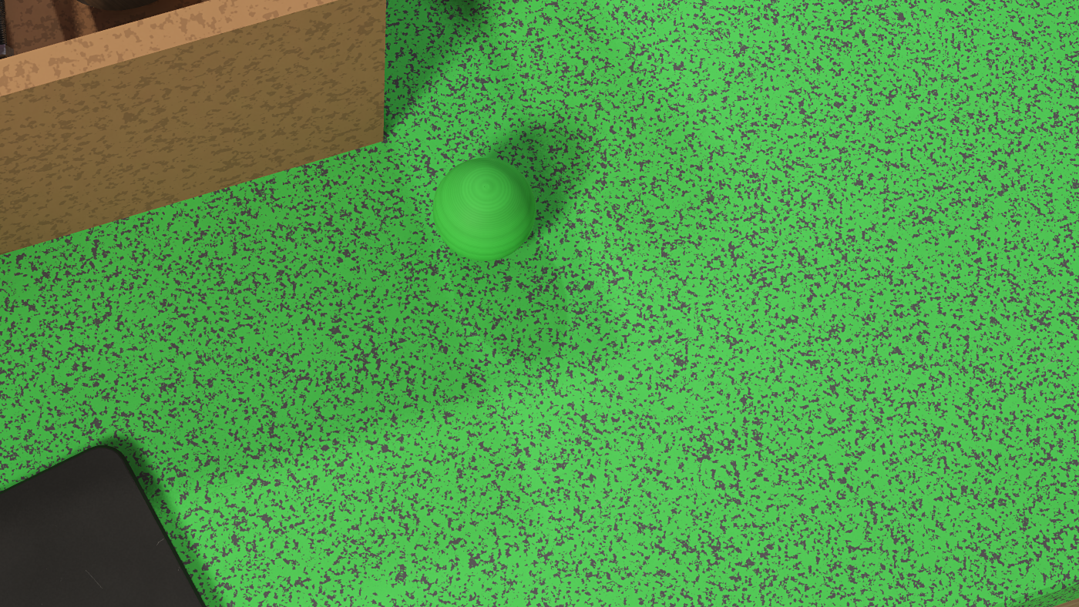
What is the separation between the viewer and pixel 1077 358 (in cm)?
100.9

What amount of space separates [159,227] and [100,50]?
121 mm

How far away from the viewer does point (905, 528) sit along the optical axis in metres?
0.976

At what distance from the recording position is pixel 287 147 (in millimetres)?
1002

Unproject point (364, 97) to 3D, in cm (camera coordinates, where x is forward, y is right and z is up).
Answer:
(98.8, -6.7, 7.9)

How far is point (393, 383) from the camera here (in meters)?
0.986

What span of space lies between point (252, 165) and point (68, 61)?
0.404 ft

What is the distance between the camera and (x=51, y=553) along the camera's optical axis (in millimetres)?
942

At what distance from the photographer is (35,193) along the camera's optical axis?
0.962m

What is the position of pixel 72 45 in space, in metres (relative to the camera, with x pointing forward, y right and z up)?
(0.900, -0.162, 0.090)

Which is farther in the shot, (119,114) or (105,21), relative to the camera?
(105,21)

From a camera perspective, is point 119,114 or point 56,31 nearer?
point 119,114

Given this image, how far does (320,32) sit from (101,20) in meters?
0.145

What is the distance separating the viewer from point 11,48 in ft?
3.356

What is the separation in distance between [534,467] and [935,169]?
20.7 cm

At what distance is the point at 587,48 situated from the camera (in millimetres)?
1050

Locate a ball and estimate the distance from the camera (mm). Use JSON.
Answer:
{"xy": [484, 209], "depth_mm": 976}
